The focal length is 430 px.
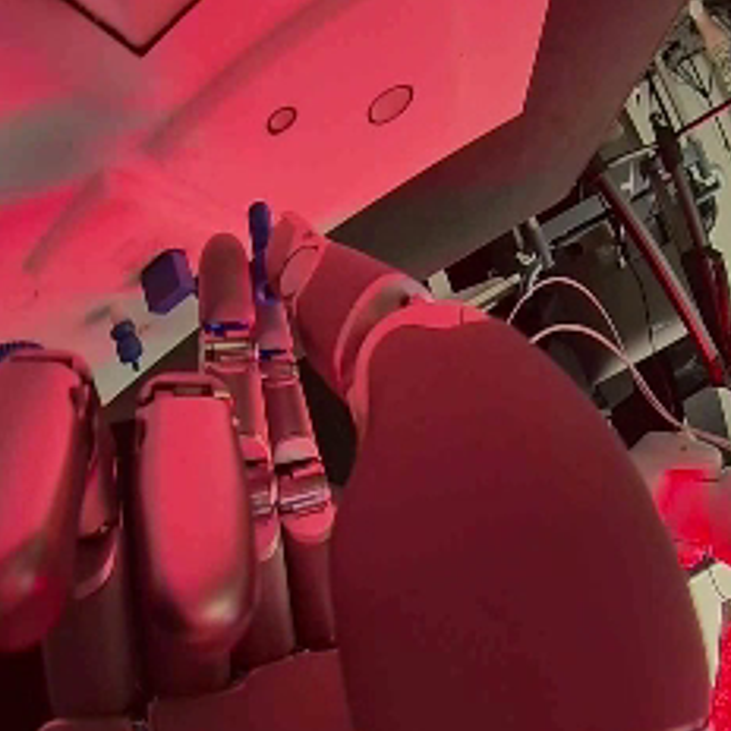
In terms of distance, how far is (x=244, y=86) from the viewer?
0.131 meters

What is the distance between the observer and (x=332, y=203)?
0.822 ft

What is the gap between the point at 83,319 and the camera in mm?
204

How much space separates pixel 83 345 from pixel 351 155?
0.602ft

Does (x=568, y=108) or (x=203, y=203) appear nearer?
(x=203, y=203)

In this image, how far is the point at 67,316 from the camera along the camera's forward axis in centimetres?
19.2

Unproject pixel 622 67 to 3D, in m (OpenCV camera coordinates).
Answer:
(0.192, -0.182, 0.258)

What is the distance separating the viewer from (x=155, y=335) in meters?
0.286

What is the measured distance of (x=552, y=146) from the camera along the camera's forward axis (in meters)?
0.361

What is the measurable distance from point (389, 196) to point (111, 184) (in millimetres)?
200

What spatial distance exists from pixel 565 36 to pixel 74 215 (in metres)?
0.250

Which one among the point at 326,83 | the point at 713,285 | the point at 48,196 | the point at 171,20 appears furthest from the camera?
the point at 713,285

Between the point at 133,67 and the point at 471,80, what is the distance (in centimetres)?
16.3

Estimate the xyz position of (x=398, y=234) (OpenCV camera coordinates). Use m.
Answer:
(0.030, -0.097, 0.385)

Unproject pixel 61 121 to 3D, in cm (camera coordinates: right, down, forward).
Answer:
(-9.0, -6.0, 10.0)

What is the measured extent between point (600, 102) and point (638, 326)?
132.4 cm

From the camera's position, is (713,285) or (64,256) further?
(713,285)

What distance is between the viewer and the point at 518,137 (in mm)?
304

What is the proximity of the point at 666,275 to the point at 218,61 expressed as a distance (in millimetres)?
651

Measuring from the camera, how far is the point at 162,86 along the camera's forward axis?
0.113 meters

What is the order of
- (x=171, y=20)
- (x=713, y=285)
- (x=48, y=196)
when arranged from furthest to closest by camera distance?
(x=713, y=285) > (x=48, y=196) > (x=171, y=20)

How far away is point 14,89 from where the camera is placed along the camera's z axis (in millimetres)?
81

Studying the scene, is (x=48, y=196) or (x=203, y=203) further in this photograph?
(x=203, y=203)
